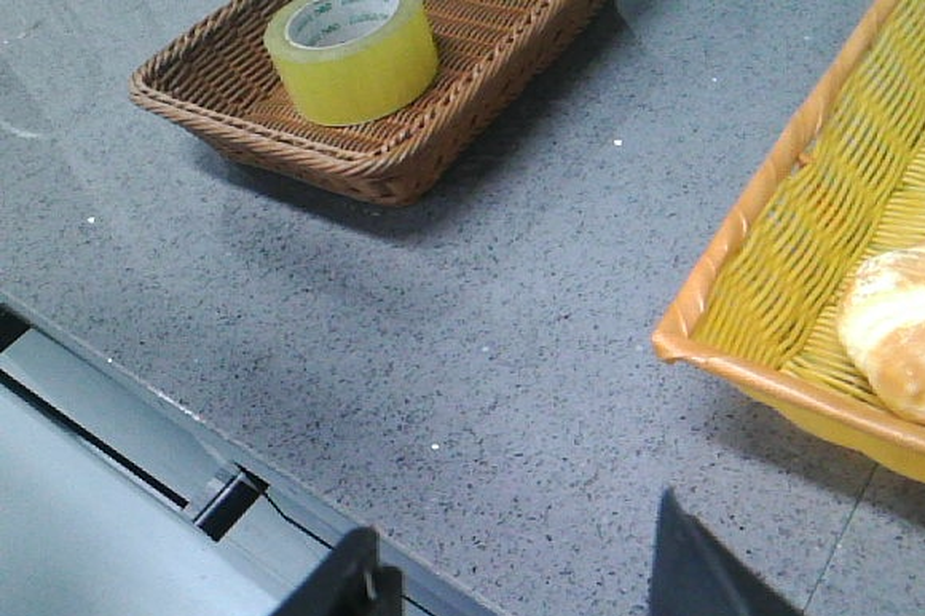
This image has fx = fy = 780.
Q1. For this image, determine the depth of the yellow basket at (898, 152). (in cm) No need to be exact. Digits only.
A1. 42

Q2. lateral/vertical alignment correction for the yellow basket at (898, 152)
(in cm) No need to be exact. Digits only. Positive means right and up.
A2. [20, 3]

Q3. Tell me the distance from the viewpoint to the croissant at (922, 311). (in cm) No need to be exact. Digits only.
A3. 31

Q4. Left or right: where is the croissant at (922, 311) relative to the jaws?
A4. right

